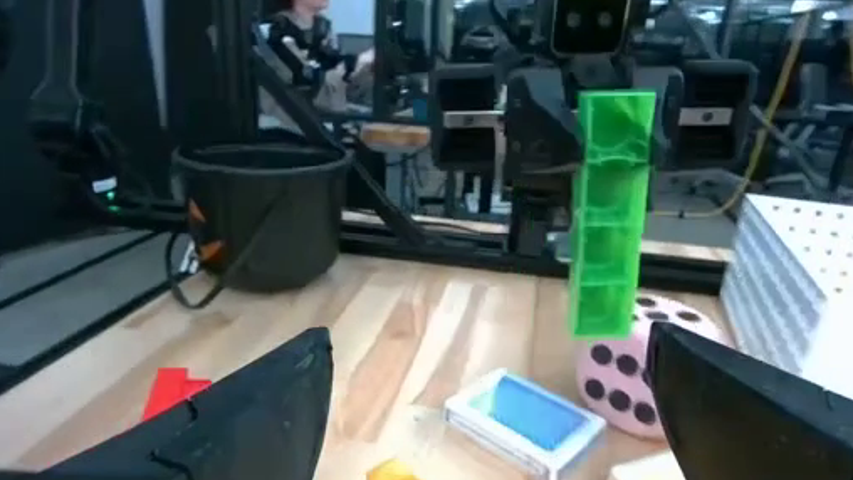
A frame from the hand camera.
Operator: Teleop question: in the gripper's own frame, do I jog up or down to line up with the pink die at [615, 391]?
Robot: Move the gripper down.
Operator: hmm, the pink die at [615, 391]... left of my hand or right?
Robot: For the pink die at [615, 391], it's right.
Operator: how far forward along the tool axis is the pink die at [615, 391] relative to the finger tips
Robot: I'd say 0.232 m.
